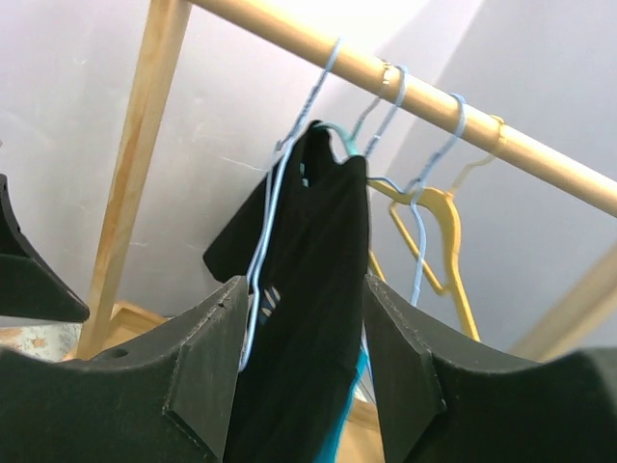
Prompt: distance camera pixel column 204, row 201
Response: approx. 26.1 inches

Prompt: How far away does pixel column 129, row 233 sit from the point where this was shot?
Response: approx. 18.5 inches

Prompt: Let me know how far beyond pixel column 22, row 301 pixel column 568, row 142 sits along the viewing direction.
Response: approx. 11.1 inches

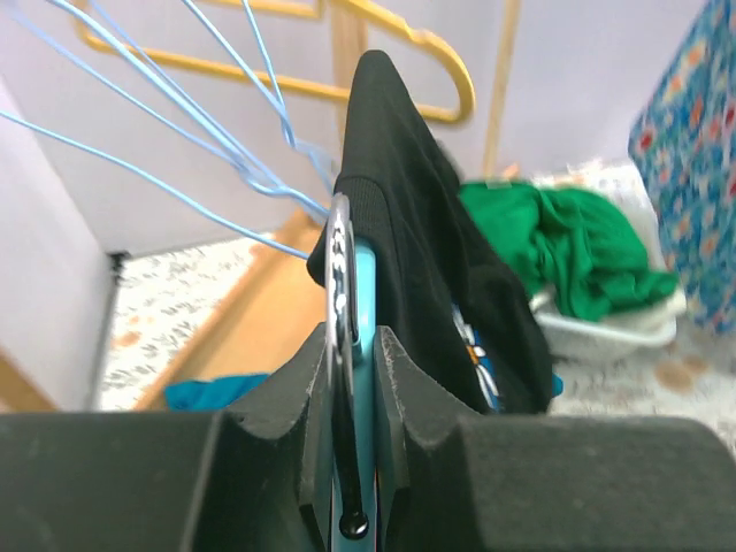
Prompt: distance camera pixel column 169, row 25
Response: approx. 24.2 inches

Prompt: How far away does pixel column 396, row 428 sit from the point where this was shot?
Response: approx. 2.7 inches

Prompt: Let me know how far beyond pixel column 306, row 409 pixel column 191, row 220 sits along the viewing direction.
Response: approx. 29.2 inches

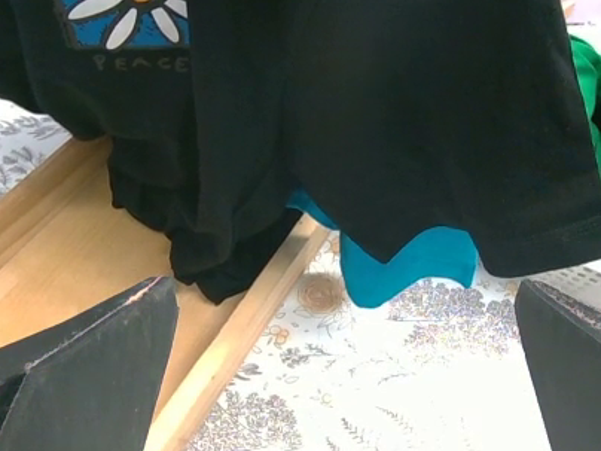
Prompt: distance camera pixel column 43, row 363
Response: approx. 3.7 inches

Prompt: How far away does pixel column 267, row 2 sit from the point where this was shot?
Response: approx. 9.5 inches

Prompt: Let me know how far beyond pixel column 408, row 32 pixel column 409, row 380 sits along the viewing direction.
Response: approx. 9.6 inches

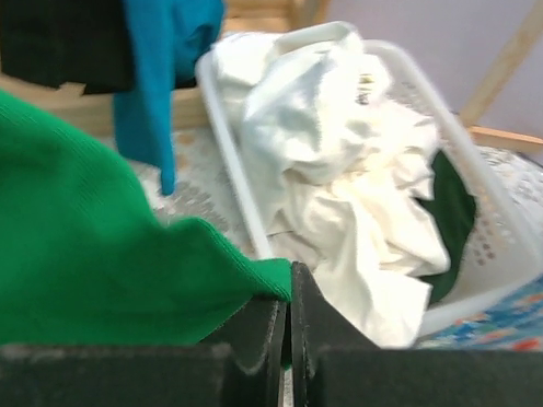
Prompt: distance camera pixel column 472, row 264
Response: approx. 17.4 inches

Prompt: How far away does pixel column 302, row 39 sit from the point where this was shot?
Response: approx. 17.3 inches

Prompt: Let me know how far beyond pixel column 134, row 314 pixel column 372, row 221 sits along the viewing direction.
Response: approx. 8.7 inches

